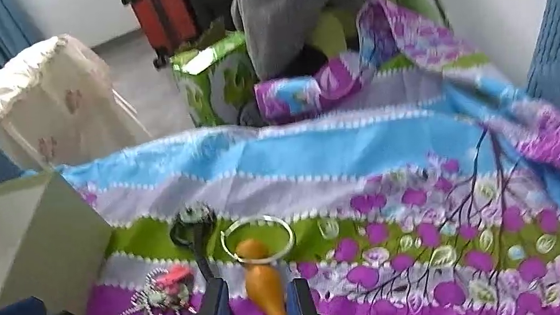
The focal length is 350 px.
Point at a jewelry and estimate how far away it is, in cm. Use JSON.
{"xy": [260, 218], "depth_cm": 33.4}
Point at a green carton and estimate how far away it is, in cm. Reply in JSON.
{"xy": [215, 78], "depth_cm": 75.6}
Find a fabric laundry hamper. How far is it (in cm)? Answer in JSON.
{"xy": [53, 107], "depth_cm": 65.0}
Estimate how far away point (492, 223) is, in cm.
25.7
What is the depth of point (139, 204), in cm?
39.9
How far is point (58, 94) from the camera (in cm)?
66.9
